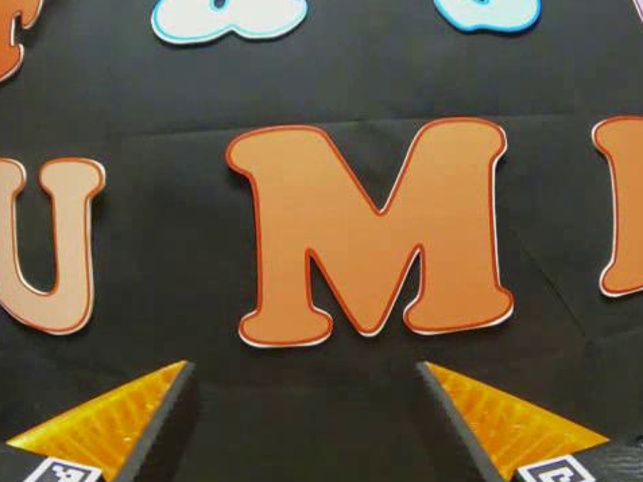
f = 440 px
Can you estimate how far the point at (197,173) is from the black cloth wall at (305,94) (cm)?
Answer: 19.3
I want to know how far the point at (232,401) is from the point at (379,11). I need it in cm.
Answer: 68.8
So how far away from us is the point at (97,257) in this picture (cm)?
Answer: 56.6
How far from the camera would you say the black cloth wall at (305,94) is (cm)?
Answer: 55.7
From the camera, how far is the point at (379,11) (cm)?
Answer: 54.7
